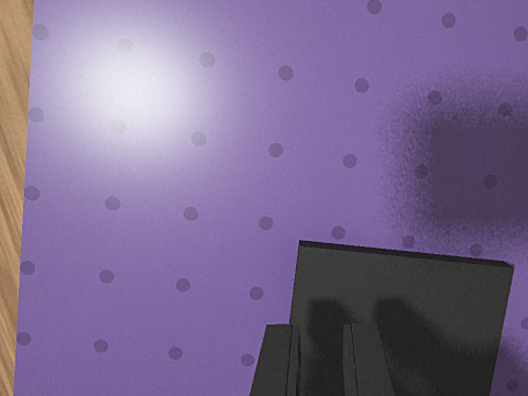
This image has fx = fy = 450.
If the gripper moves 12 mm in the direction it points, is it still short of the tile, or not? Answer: yes
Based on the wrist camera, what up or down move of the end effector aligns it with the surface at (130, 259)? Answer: up: 5 mm
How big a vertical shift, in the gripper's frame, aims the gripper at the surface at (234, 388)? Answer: down: 45 mm
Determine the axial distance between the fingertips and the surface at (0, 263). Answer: 35 mm
